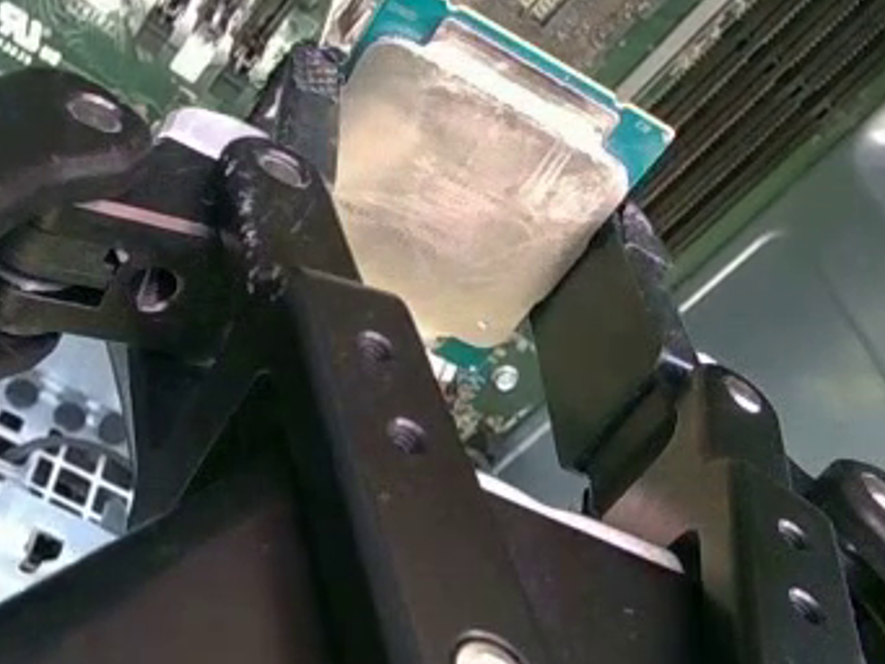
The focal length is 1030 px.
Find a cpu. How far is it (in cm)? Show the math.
Position in the image: (476, 211)
Endpoints: (341, 104), (579, 251)
Apparent span = sqrt((579 - 341)^2 + (251 - 104)^2) = 280 px
Actual span: about 4.1 cm
Depth = focal length * actual span / apparent span = 1030 * 4.1 / 280 = 15.1 cm
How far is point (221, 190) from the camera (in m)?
0.110
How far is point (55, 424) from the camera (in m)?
0.327
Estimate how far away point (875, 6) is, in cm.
24.7
